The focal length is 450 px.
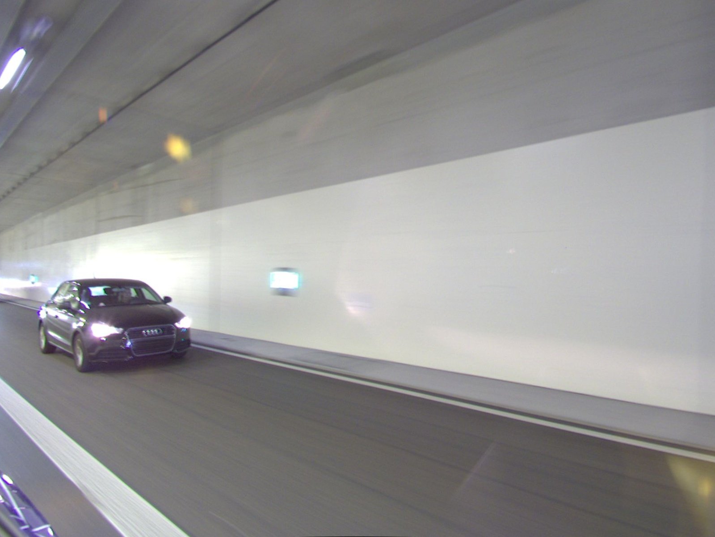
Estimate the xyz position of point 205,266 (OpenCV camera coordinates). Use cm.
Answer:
(-393, -4, 1148)

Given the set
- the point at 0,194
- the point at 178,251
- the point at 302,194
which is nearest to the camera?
the point at 302,194

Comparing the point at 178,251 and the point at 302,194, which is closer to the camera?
the point at 302,194

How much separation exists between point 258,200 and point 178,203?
12.9 feet

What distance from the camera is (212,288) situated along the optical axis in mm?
11189

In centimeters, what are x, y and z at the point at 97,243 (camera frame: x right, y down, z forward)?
(-1027, -96, 1761)

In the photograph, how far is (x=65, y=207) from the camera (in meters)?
21.3

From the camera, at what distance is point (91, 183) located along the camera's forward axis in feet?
54.4

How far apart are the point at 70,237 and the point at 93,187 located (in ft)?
15.5

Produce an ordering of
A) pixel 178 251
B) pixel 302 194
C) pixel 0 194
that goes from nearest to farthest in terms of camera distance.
pixel 302 194
pixel 178 251
pixel 0 194

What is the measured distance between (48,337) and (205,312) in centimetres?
369

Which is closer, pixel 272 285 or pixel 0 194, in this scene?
pixel 272 285

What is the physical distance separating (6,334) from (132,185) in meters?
5.74

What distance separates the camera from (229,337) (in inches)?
416

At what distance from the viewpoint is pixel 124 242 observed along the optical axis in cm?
1554

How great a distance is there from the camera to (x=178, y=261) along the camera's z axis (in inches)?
495

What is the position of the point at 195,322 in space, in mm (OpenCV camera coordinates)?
(-4253, 1371, 11711)

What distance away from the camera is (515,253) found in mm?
5807

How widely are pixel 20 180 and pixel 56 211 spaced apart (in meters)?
7.17

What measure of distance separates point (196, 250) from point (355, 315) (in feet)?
19.6

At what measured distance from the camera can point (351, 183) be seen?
7.89m

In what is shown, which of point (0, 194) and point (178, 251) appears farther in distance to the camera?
point (0, 194)

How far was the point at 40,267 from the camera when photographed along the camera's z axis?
24.8m
